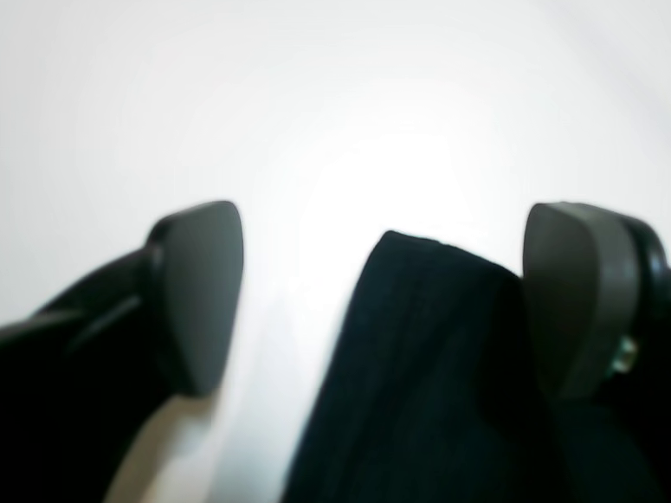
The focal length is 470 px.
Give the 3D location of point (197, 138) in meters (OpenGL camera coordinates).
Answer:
(-0.045, 0.038, -0.165)

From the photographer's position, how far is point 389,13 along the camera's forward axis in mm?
181

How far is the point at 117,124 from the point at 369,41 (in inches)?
3.67

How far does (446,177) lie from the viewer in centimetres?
15.8

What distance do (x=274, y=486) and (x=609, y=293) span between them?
0.10 m

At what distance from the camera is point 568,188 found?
15.6 centimetres

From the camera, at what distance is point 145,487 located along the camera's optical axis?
0.13 metres

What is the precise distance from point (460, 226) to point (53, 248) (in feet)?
0.42

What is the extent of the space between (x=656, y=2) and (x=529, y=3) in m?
0.06

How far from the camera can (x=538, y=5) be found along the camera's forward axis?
182 millimetres

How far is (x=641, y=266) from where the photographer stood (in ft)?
0.21

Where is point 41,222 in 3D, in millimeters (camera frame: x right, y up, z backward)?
(-90, 9, -156)

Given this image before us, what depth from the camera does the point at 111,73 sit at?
174 millimetres

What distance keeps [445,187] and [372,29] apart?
0.07 m

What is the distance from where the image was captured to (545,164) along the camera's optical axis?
0.16 meters

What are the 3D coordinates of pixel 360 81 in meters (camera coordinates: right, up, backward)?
(0.010, 0.061, -0.171)

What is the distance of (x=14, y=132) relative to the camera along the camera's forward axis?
0.17 m
